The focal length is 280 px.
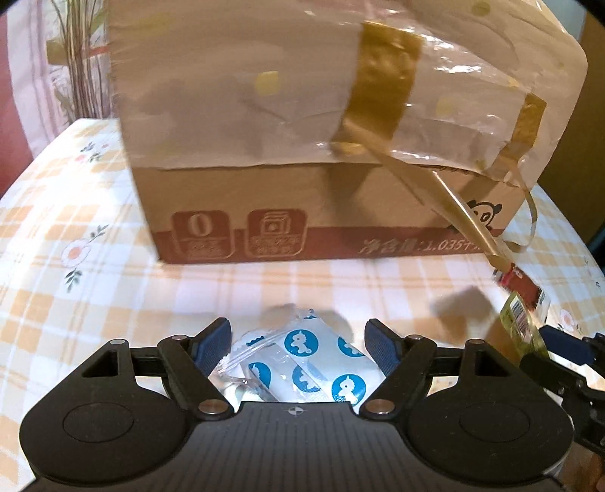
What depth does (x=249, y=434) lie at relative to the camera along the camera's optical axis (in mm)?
51

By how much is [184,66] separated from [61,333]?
182mm

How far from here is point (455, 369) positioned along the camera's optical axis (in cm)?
8.2

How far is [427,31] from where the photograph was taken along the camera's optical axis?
3.21 inches

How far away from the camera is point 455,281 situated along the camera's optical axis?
8.30 inches

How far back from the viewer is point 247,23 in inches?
3.05

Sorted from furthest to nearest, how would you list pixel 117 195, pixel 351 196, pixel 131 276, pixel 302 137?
pixel 117 195 → pixel 131 276 → pixel 351 196 → pixel 302 137

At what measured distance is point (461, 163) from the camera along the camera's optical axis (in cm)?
14.2

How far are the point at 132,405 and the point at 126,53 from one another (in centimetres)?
12.3

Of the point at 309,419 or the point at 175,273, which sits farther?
the point at 175,273

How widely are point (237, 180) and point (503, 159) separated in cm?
16.9

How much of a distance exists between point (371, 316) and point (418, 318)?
0.037 m

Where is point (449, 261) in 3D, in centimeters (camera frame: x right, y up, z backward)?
(13.5, -0.5, -22.3)

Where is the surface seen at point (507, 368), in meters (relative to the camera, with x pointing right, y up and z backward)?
(0.067, -0.035, -0.066)

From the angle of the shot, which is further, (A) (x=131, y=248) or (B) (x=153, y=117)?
(A) (x=131, y=248)

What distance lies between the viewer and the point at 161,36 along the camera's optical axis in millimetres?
75

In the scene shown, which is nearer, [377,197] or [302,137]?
[302,137]

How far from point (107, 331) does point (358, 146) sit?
0.185 meters

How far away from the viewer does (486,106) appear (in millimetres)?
111

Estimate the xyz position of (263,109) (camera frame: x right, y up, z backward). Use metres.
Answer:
(-0.014, 0.062, -0.109)

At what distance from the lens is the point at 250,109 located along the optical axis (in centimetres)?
10.8

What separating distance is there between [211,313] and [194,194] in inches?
2.96

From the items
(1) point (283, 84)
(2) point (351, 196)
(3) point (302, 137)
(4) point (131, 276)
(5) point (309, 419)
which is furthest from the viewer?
(4) point (131, 276)
